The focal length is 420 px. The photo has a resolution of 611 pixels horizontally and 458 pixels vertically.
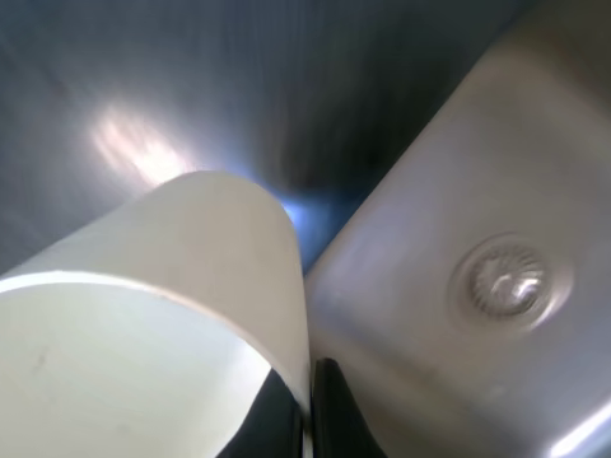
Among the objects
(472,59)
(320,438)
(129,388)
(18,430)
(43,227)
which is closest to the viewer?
(320,438)

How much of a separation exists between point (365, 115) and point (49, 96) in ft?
0.571

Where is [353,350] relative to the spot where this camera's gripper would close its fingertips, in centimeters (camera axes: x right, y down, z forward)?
(3.0, 4.1, 16.4)

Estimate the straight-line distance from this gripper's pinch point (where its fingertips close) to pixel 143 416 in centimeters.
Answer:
5.2

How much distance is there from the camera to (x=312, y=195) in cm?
23.6

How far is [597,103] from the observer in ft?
0.722

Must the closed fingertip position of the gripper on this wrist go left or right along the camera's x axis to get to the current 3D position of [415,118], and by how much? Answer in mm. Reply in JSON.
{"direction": "right", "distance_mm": 58}

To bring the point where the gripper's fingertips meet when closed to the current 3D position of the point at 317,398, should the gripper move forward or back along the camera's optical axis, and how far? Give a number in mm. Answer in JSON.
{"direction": "back", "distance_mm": 20}

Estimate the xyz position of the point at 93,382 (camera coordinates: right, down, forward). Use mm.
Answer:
(-59, 43, 114)

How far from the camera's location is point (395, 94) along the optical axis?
0.716ft

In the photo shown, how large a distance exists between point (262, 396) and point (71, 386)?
0.209 feet

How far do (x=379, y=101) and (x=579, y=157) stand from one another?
0.115 metres

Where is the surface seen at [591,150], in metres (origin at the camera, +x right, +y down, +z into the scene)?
(0.156, -0.043, 0.227)

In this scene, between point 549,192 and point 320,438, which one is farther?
point 549,192

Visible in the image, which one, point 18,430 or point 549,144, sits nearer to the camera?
point 18,430

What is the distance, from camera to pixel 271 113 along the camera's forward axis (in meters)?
0.225

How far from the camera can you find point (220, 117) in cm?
22.8

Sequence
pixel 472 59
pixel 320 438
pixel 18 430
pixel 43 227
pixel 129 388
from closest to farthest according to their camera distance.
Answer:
pixel 320 438 < pixel 18 430 < pixel 129 388 < pixel 472 59 < pixel 43 227

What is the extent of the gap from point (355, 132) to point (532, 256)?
0.127 metres

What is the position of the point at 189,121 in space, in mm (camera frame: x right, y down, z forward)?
(-64, -59, 229)

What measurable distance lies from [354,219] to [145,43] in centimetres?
14.6

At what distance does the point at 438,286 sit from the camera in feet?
0.821

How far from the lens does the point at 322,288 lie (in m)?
0.250

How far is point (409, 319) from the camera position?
0.256 m

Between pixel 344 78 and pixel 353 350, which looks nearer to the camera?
pixel 344 78

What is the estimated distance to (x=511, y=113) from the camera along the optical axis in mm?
223

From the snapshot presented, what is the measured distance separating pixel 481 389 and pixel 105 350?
23.7 centimetres
